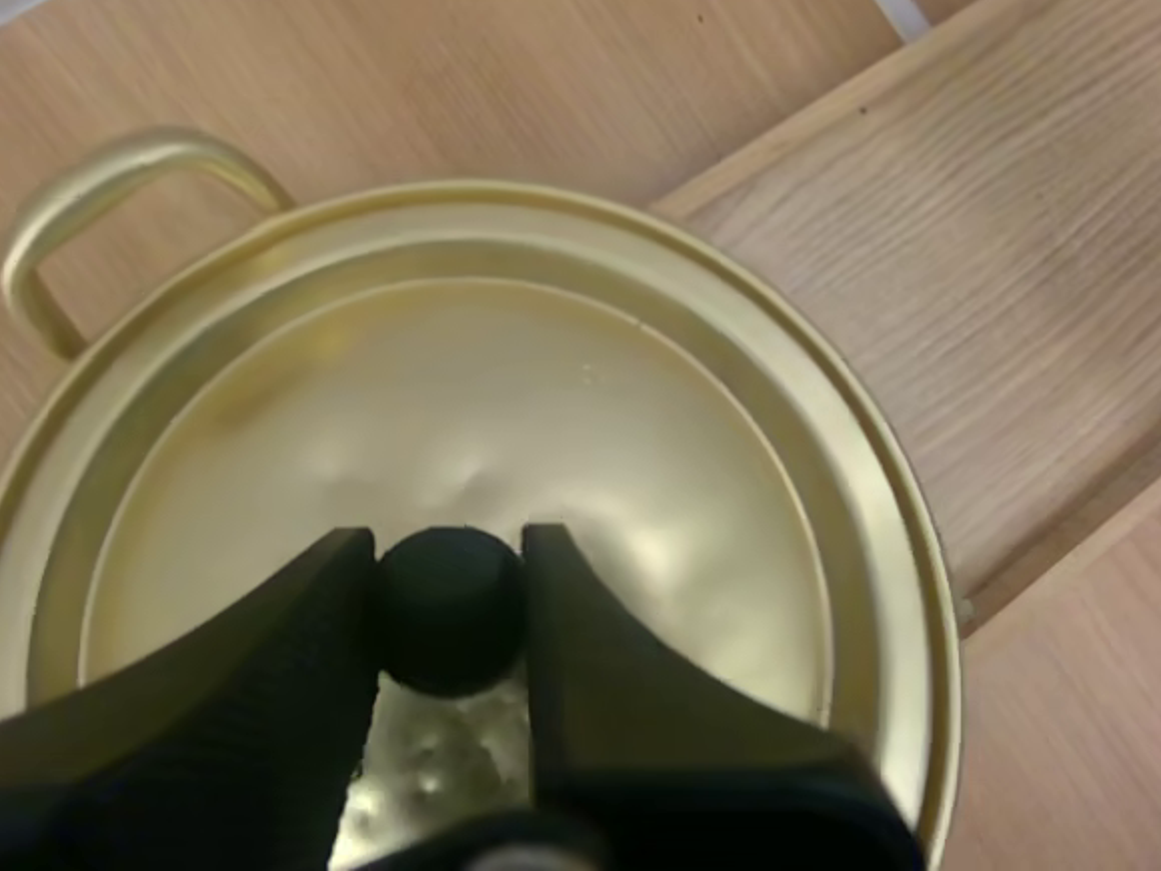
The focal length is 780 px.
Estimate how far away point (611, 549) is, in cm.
16.0
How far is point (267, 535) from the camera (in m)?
0.154
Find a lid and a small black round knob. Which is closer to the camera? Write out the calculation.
Lid: at (397, 361), depth ~ 16.0 cm
Small black round knob: at (437, 649), depth ~ 11.6 cm
Depths: 11.6 < 16.0
Answer: small black round knob
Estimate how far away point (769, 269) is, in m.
0.241
